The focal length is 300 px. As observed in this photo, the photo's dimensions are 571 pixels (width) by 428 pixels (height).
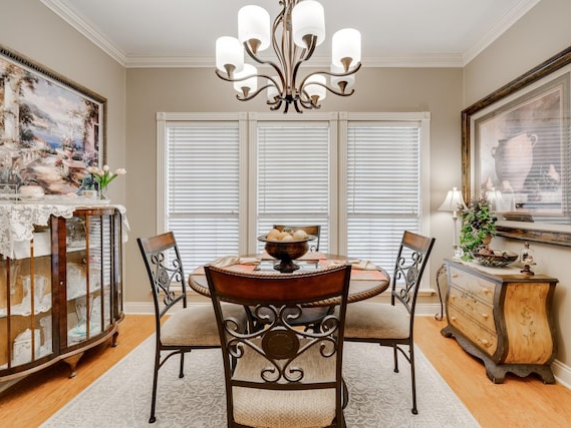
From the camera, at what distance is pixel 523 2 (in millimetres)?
2302

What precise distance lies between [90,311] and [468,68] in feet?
13.9

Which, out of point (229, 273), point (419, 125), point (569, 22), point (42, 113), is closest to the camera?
point (229, 273)

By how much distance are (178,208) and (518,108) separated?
3.36 metres

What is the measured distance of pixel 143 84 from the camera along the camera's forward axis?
11.0 ft

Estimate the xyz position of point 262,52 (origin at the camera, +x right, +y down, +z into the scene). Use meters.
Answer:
(-0.24, -1.74, 3.19)

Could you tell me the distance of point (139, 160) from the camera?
132 inches

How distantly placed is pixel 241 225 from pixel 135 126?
5.28ft

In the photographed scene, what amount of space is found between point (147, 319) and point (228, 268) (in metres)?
1.93

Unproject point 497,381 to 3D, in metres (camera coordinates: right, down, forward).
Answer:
(1.45, 1.15, 1.99)

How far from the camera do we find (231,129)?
3.29 metres

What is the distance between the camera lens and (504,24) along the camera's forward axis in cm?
255

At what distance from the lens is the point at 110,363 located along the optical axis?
2346mm

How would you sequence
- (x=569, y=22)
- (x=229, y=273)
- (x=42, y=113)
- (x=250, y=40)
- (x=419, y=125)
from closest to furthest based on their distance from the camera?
1. (x=229, y=273)
2. (x=250, y=40)
3. (x=569, y=22)
4. (x=42, y=113)
5. (x=419, y=125)

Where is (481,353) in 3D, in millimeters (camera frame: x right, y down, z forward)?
(1471, 1047, 2180)

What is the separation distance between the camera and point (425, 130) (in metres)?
3.20

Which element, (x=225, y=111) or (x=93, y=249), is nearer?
(x=93, y=249)

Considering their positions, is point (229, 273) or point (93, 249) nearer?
point (229, 273)

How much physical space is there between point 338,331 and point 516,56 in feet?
9.34

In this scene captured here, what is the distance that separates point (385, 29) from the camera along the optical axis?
8.98 feet

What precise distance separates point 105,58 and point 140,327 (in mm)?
2753

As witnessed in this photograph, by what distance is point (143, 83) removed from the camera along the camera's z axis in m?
3.35

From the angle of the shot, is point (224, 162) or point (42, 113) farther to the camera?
point (224, 162)
